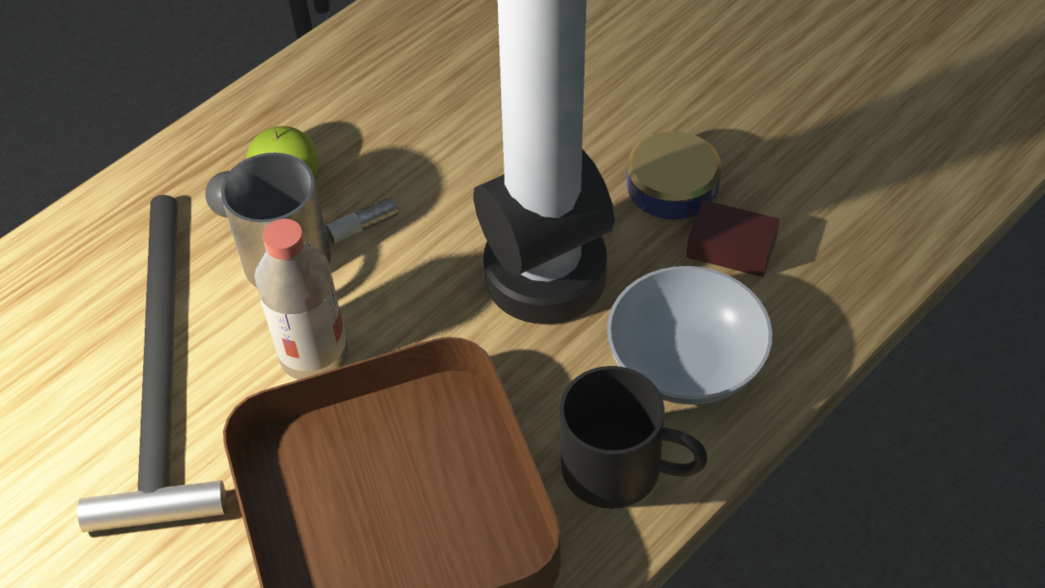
- From where this photo was taken, how far away is the hammer at 156,405 in cm? A rough figure will do. Tell me briefly.
- 116 cm.
- How far is the block at 732,238 from the surface at 856,475 in cm? A rough figure will do. Tell me briefly.
- Approximately 96 cm.
- Give me the range from the camera to the surface at 617,492. Measure in cm. A rough figure will do. Tell me briefly.
- About 109 cm.
- Distance from the hammer at 156,405 to the surface at 531,527 in cm? A rough figure will do. Tell me briefly.
- That's roughly 32 cm.
- How far apart, point to point, are the surface at 326,541 and the mug at 615,425 in cm? A rough figure will do. Tell me briefly.
- Roughly 25 cm in a straight line.
- Find the depth of the surface at 322,234. Measure in cm. A rough figure will do. Tell me briefly.
- 124 cm.
- Is the battery at 362,220 in excess of 200 cm from the lens? Write 1 for yes and 0 for no.
- 0
